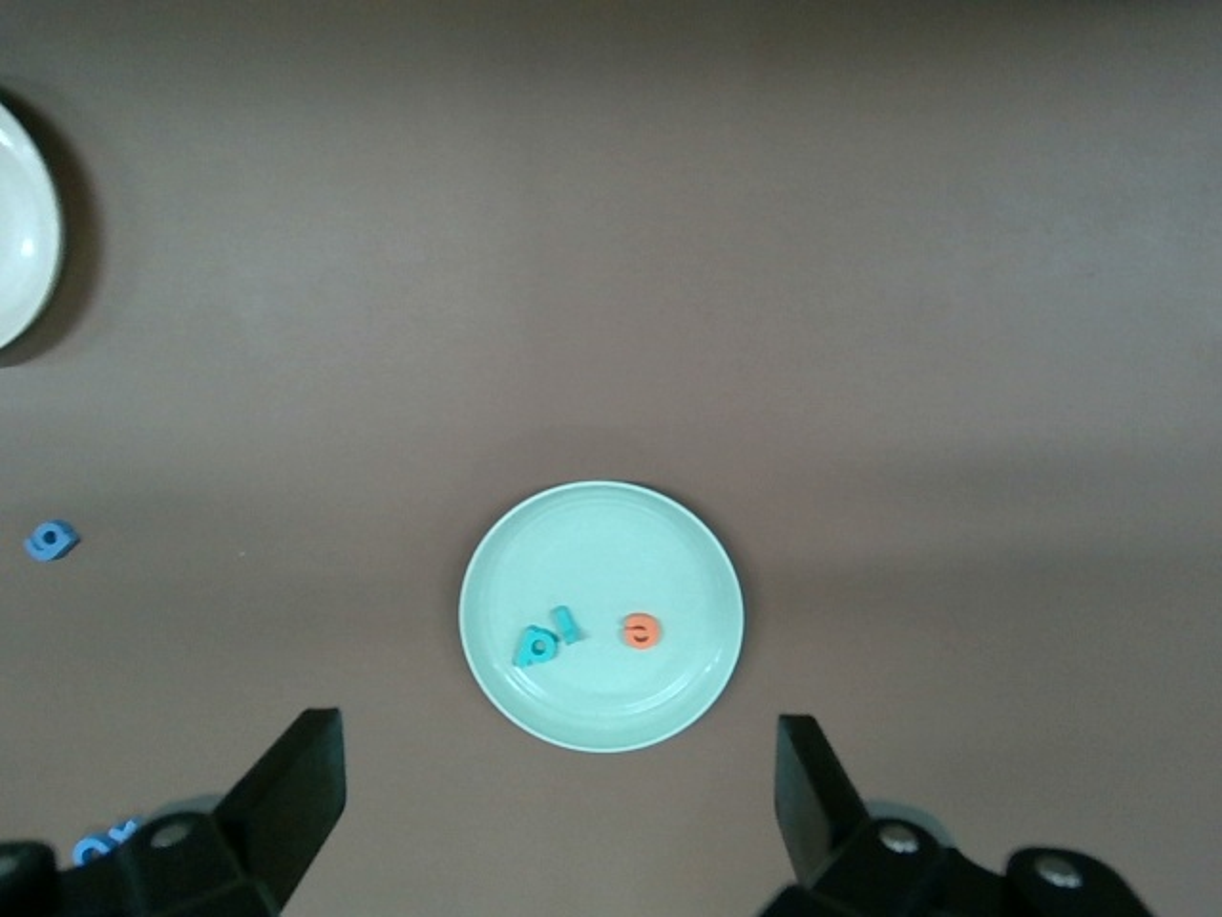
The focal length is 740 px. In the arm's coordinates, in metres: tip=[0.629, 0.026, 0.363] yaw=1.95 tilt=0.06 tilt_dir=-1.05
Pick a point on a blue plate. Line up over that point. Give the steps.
Blue plate: pixel (608, 553)
Spot straight below the gripper: (626, 487)
Error right in the picture ≈ -0.015 m
Error up in the picture ≈ -0.051 m
Picture right, in the arm's axes = (cos(yaw), sin(yaw)) = (cos(1.95), sin(1.95)) = (-0.370, 0.929)
Picture up, in the arm's axes = (-sin(yaw), cos(yaw)) = (-0.929, -0.370)
Move = error right * picture right + error up * picture up = -0.015 * (-0.370, 0.929) + (-0.051) * (-0.929, -0.370) = (0.053, 0.005) m
Target = tip + move = (0.629, 0.026) + (0.053, 0.005) = (0.682, 0.031) m
Length of the move = sqrt(0.053^2 + 0.005^2) = 0.053 m
Already lined up (within 0.02 m)? 0.053 >= 0.02, so no
